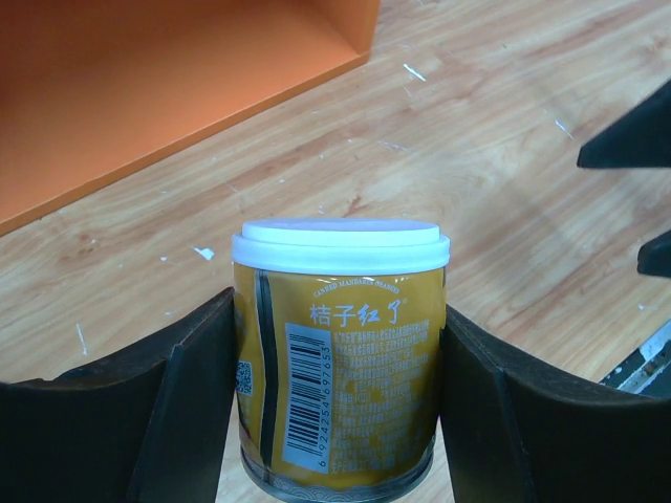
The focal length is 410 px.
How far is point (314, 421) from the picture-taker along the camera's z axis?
0.334 ft

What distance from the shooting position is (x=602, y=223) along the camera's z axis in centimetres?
33.7

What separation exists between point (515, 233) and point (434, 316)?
9.59 inches

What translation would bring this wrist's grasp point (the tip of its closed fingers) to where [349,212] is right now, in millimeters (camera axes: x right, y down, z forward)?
(7, -52, 166)

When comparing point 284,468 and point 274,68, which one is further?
point 274,68

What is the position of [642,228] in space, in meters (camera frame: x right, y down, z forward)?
(0.252, -0.022, 0.339)

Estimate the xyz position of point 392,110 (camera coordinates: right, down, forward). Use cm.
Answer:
(4.5, -12.8, 36.0)

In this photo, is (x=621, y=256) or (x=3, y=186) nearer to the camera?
(x=3, y=186)

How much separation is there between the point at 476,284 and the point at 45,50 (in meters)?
0.391

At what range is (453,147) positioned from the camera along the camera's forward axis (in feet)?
1.152

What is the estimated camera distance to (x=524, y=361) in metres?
0.089

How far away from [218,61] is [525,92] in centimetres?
28.4

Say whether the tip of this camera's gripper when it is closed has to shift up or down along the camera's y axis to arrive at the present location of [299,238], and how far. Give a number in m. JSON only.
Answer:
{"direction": "up", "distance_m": 0.023}

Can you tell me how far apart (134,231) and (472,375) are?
268 mm

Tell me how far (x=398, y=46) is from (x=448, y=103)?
0.079 meters

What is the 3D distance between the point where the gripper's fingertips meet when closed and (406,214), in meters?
0.185

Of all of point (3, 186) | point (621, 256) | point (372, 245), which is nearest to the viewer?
point (372, 245)

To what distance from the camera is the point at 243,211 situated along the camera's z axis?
0.306 m

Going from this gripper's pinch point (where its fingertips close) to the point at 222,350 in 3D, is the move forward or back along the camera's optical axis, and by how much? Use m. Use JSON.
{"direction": "back", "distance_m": 0.037}

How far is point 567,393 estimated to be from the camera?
6.8 cm

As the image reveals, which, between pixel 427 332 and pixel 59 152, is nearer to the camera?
pixel 427 332

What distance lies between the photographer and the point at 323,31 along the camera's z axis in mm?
372

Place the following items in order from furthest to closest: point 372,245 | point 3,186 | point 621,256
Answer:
point 621,256
point 3,186
point 372,245

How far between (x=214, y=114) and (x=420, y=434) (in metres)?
0.295

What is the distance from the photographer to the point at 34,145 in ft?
0.971

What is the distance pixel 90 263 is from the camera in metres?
0.278

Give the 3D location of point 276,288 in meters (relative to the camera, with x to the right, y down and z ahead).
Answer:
(-0.016, 0.008, 0.100)
